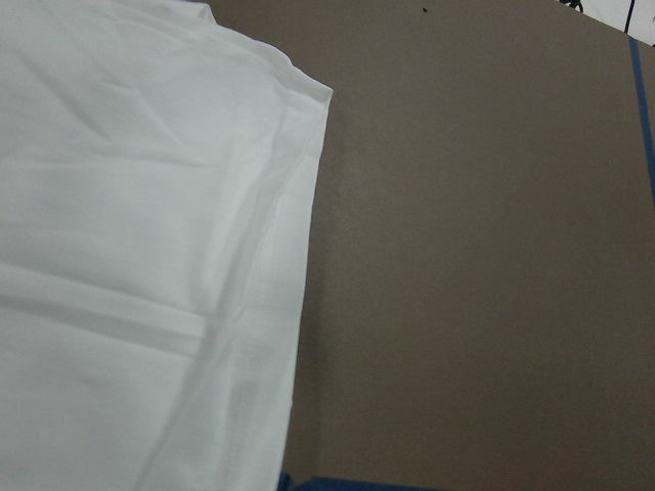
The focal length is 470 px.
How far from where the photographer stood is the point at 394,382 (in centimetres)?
24.4

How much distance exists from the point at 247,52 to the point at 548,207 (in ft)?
0.735

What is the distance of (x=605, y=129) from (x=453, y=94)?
14.3 centimetres

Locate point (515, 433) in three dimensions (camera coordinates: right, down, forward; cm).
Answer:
(10.2, 10.4, 25.9)

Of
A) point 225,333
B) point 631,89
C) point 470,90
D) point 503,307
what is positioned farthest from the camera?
point 631,89

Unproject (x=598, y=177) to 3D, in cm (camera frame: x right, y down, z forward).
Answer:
(20.3, -5.0, 35.7)

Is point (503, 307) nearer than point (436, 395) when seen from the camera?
No

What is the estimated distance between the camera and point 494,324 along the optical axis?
0.279 metres

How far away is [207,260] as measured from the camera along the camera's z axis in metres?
0.231

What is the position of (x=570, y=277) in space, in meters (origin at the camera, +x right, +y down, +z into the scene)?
(0.160, 0.022, 0.313)

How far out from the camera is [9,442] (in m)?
0.178

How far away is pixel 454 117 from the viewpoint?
326 mm

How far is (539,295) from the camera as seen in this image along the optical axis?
29.9cm

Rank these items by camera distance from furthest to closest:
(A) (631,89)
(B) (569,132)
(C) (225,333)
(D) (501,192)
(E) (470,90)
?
(A) (631,89), (B) (569,132), (E) (470,90), (D) (501,192), (C) (225,333)

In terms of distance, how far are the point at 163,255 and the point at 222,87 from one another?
0.106 m

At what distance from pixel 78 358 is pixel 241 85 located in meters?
0.168

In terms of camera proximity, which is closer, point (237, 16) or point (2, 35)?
point (2, 35)

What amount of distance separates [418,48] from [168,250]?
22.7 cm

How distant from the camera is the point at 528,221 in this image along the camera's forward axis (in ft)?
1.039

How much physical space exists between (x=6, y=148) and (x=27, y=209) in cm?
3.2

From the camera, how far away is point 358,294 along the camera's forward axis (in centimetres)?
25.5

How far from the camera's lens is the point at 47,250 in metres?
0.206

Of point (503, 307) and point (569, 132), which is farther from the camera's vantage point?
point (569, 132)
